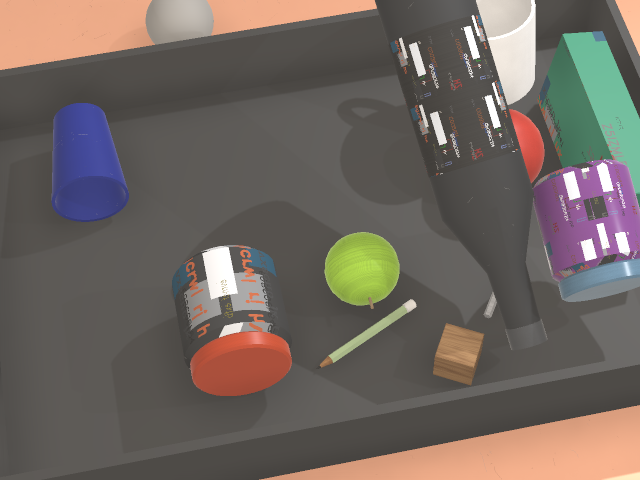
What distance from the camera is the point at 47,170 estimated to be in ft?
4.09

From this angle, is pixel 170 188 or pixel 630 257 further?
pixel 170 188

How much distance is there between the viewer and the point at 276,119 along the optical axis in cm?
127.4

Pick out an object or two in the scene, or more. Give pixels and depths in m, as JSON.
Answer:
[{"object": "ball", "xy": [178, 20], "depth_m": 1.272}, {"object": "cup", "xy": [84, 159], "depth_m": 1.172}]

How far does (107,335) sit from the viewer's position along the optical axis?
45.27 inches

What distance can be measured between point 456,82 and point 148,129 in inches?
13.56

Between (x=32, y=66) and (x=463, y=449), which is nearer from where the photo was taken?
(x=463, y=449)

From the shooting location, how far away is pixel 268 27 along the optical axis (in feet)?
4.07

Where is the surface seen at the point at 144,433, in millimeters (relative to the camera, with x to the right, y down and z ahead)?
(-141, 155, 1100)

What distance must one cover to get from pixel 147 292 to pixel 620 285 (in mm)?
396

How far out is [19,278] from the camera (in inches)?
46.55

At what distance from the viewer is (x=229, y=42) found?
123.7 centimetres

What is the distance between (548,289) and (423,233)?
0.391 ft

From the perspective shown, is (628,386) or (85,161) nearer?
(628,386)

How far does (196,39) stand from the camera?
1.23m

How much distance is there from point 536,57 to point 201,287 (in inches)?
17.11

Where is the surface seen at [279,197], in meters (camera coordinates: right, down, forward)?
(-0.036, -0.038, 1.225)

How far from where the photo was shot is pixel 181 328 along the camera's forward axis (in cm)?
108.8
